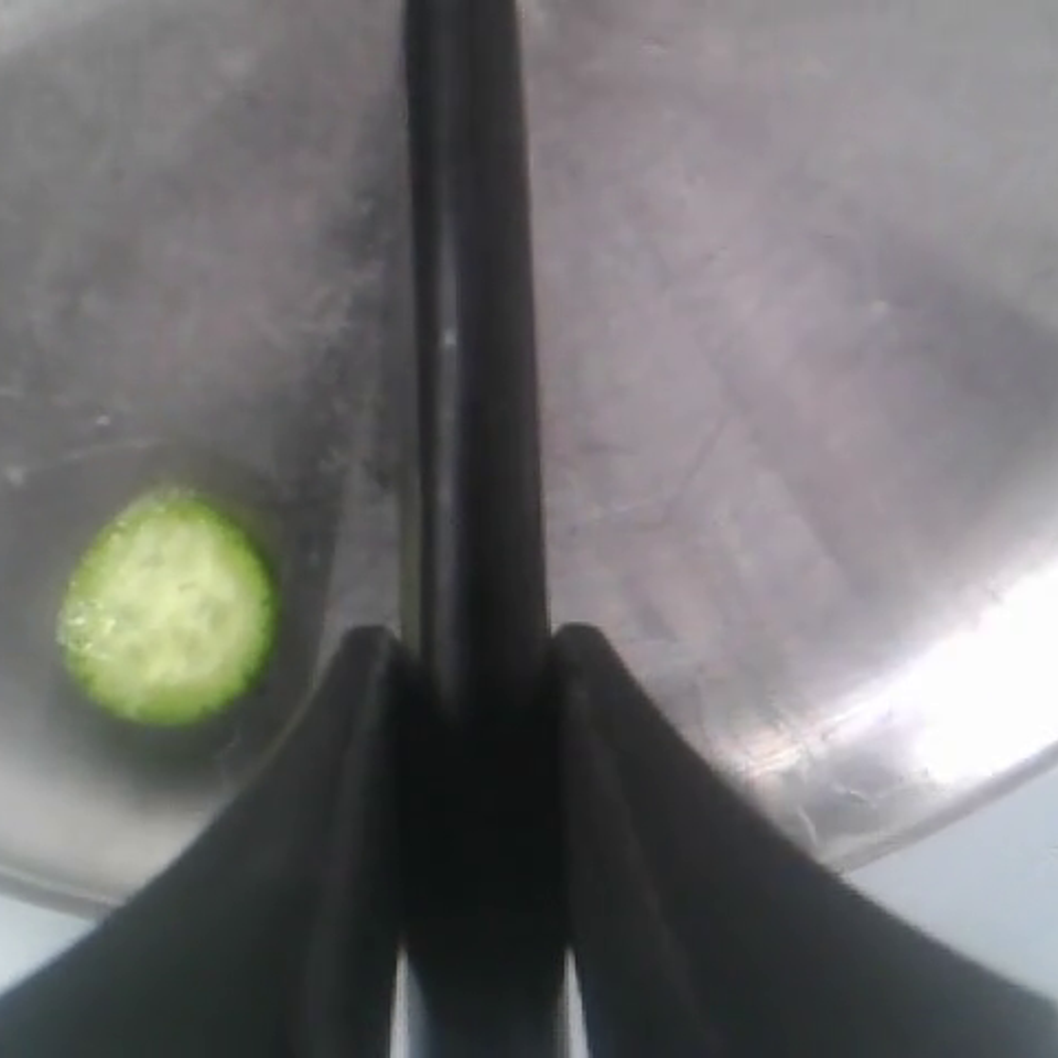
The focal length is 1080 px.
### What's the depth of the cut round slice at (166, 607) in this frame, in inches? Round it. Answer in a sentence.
The camera sees the cut round slice at (166, 607) at a depth of 5 inches.

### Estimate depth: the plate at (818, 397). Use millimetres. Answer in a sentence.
The distance from the camera to the plate at (818, 397) is 134 millimetres.

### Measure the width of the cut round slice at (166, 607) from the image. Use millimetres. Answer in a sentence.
Edge to edge, the cut round slice at (166, 607) spans 25 millimetres.

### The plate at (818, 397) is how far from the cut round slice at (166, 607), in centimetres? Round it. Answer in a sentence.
The direct distance between the cut round slice at (166, 607) and the plate at (818, 397) works out to 8 centimetres.

